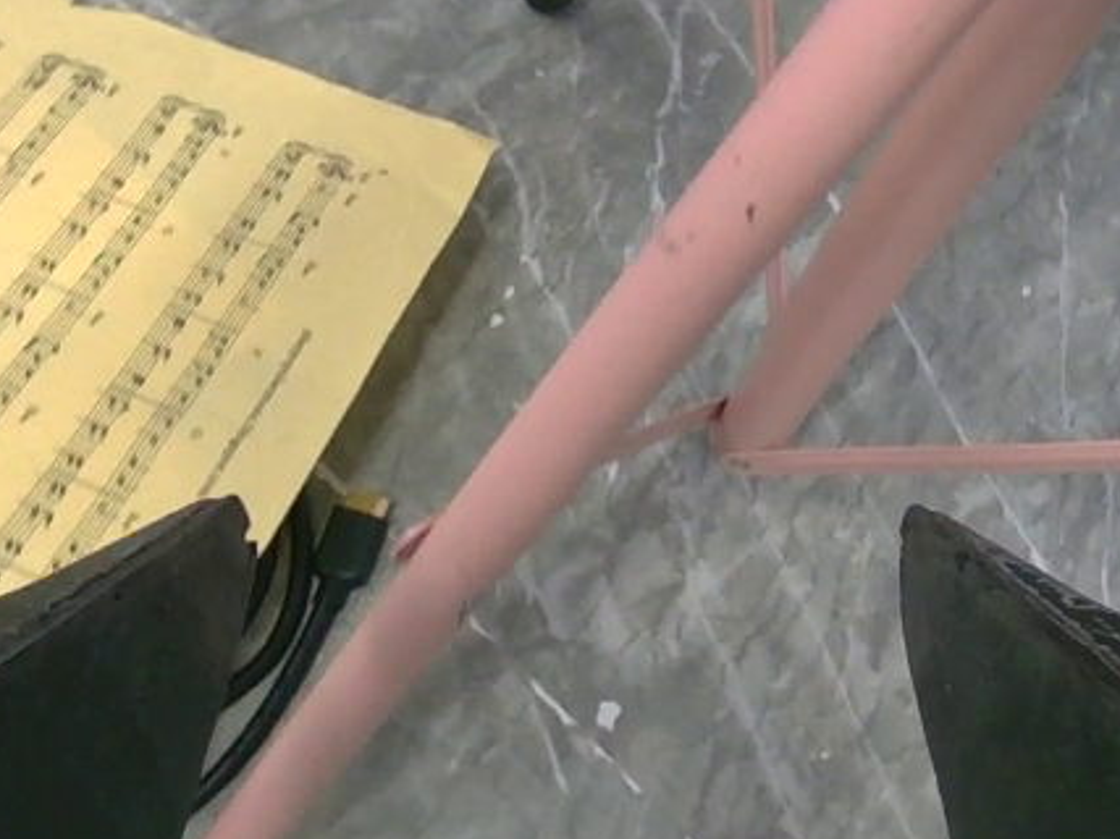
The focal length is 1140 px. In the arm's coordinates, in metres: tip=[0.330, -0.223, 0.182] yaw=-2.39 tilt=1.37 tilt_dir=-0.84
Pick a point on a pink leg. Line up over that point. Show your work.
Pink leg: at (662, 287)
Going straight down, the gripper lands at: (501, 757)
Gap right in the image ~ 0.008 m
Gap up in the image ~ 0.022 m
Image right, in the arm's axes = (cos(yaw), sin(yaw)) = (cos(-2.39), sin(-2.39)) = (-0.731, -0.683)
Image up, in the arm's axes = (-sin(yaw), cos(yaw)) = (0.683, -0.731)
Move = gap right * image right + gap up * image up = 0.008 * (-0.731, -0.683) + 0.022 * (0.683, -0.731) = (0.009, -0.022) m
Target = tip + move = (0.330, -0.223) + (0.009, -0.022) = (0.339, -0.245) m
Length of the move = sqrt(0.009**2 + (-0.022)**2) = 0.024 m
Lined up before the move (within 0.02 m)? 0.024 >= 0.02, so no
